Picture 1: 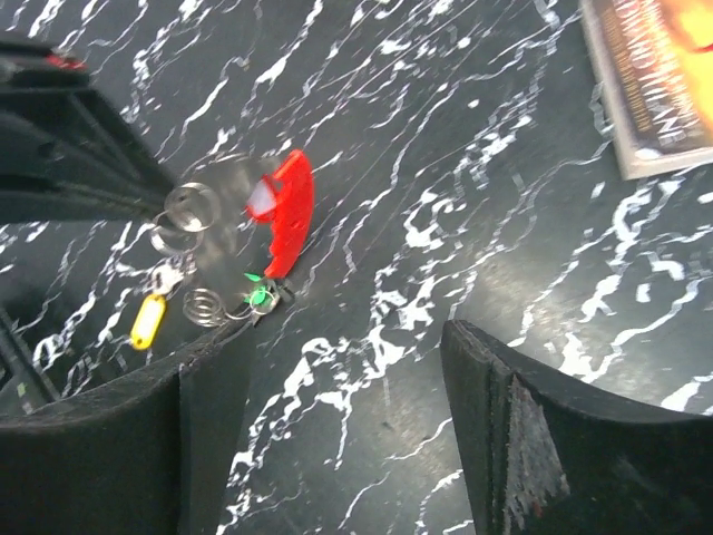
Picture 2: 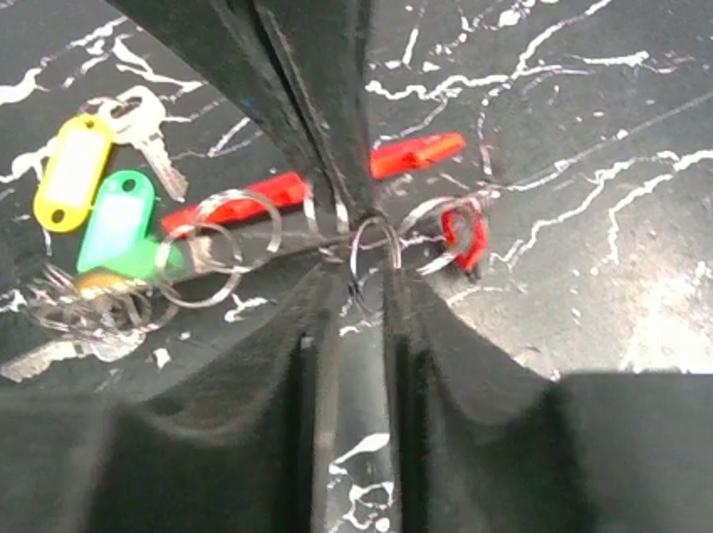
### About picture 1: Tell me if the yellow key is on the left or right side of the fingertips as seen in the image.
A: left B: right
A: left

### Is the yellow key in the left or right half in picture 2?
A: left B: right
A: left

